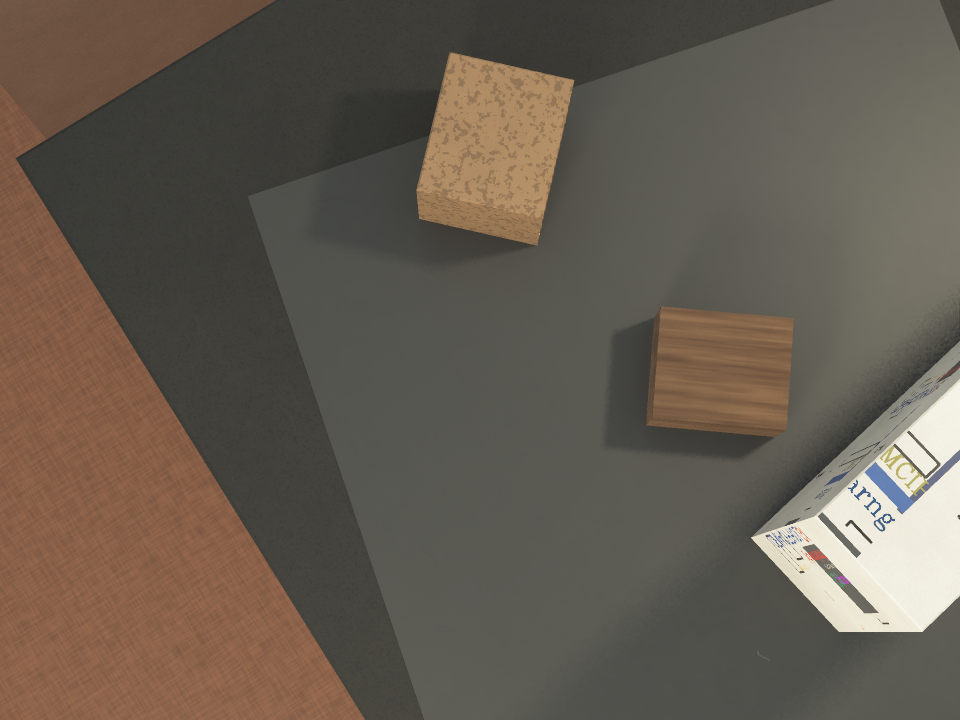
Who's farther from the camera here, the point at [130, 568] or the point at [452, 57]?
the point at [130, 568]
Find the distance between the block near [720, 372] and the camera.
86.4 centimetres
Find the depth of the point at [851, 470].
76.6 centimetres
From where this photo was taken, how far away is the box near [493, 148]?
84.8 centimetres
